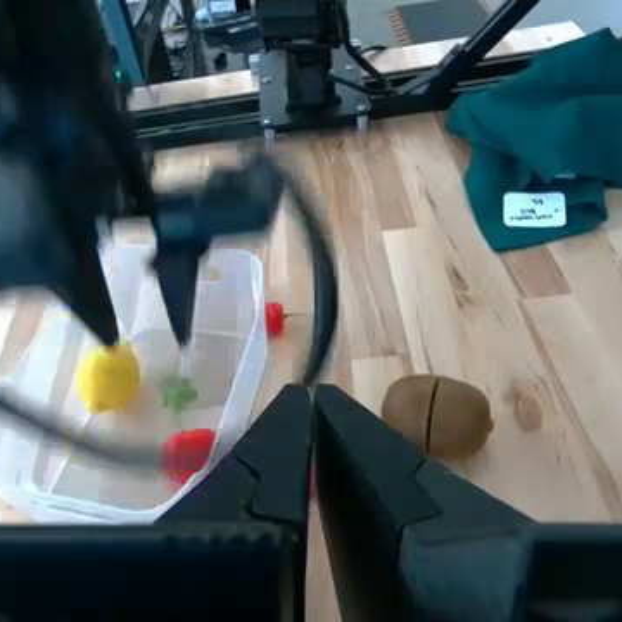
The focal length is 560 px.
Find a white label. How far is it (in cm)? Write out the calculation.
Location: (534, 209)
Endpoints: (503, 209), (565, 209)
Size in the image = 565 - 503 = 62 px
True size ≈ 5.2 cm
Depth = focal length * true size / size in the image = 560 * 5.2 / 62 = 47.0 cm
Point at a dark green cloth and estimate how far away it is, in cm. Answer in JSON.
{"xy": [584, 113], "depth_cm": 50.2}
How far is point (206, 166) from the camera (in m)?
0.65
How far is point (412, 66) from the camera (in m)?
0.68
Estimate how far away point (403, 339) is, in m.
0.43
